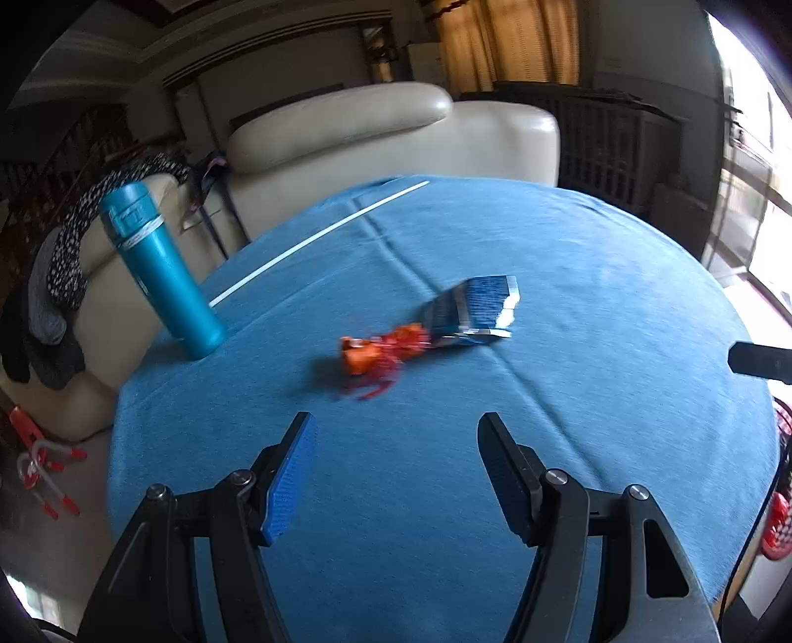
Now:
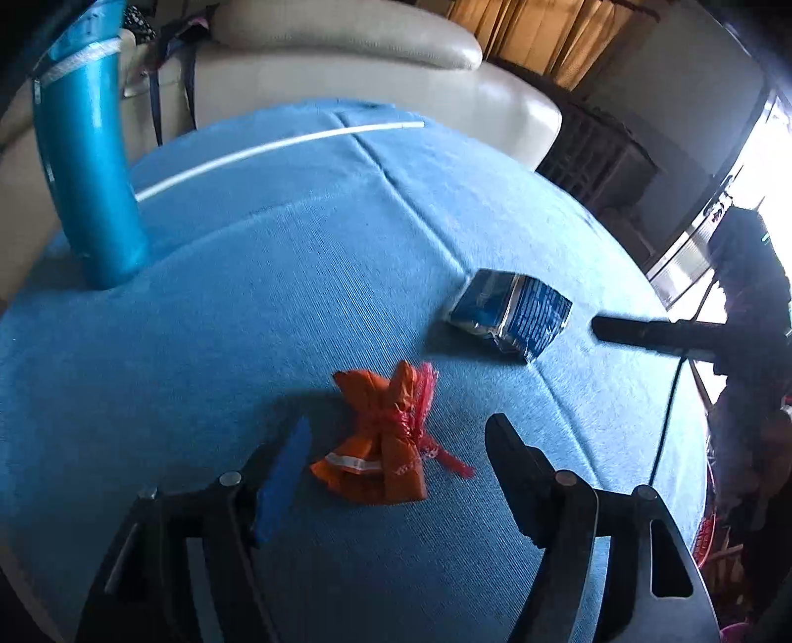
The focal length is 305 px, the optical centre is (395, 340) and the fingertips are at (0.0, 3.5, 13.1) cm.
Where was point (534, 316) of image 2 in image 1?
[480, 310]
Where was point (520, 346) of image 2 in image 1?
[479, 340]
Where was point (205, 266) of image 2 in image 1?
[258, 335]
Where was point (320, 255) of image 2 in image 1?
[329, 314]
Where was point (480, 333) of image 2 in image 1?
[449, 343]
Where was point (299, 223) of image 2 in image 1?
[317, 296]
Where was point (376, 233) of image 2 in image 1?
[369, 288]
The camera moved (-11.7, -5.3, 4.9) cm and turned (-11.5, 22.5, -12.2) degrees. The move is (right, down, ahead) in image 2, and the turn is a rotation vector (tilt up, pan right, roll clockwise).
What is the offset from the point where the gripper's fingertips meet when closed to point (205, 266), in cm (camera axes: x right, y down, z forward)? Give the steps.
Same point in image 1: (258, 335)
Lens distortion: too large to triangulate
Depth by eye ≈ 17.4 cm
Right of the camera ≈ -13.0 cm
Down from the camera ≈ -5.1 cm
Offset = (right, down, depth) − fingertips = (-13.0, -5.1, 17.4) − (0.0, 3.5, 13.1) = (-13.0, -8.6, 4.3) cm
Between the fingers? no
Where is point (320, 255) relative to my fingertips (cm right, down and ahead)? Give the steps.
Same point in image 1: (329, 314)
Lens distortion: small
With the camera's turn undone = (329, 314) rotated by (11.5, -22.5, 12.2) degrees = (194, 207)
Parallax in x = 194 − 320 = -126 px
Pixels from centre = 194 − 395 = -201 px
Depth = (focal length × move right − pixels from centre × move ahead) ÷ parallax = (305 × (-11.7) − (-201) × 4.9) ÷ (-126) = (-3568.5 − (-984.9)) ÷ (-126) = -2583.6 ÷ (-126) = 20.5 cm
Right of the camera ≈ -5.3 cm
Down from the camera ≈ -6.0 cm
Offset = (right, down, depth) − fingertips = (-5.3, -6.0, 20.5) − (0.0, 3.5, 13.1) = (-5.3, -9.5, 7.4) cm
Between the fingers? no
